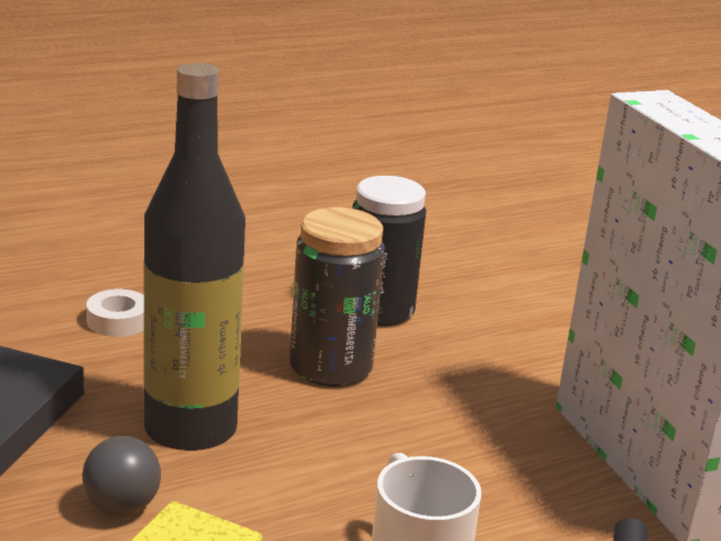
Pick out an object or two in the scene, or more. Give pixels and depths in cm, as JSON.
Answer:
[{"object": "bottle", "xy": [193, 281], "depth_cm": 91.1}, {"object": "mug", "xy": [427, 497], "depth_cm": 86.1}, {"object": "jar", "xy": [336, 295], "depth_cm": 103.4}]

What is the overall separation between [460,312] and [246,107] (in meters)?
0.61

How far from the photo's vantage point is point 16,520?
88.6 centimetres

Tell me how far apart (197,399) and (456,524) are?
256mm

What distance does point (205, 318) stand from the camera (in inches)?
36.52

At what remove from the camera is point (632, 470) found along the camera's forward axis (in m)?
0.97

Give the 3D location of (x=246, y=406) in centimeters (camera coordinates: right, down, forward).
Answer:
(-9.6, 11.4, 104.2)

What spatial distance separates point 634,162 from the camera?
36.63 inches

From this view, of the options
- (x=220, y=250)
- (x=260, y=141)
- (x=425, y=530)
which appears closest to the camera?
(x=425, y=530)

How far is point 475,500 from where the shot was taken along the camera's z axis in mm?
810

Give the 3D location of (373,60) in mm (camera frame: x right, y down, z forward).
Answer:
(20, -331, 1950)

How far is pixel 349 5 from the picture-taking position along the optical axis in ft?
7.35

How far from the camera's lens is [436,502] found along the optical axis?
86.1cm

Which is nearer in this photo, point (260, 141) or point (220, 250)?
point (220, 250)

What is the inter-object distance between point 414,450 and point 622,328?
0.19 meters

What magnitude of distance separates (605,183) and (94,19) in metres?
1.28

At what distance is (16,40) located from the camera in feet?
6.25
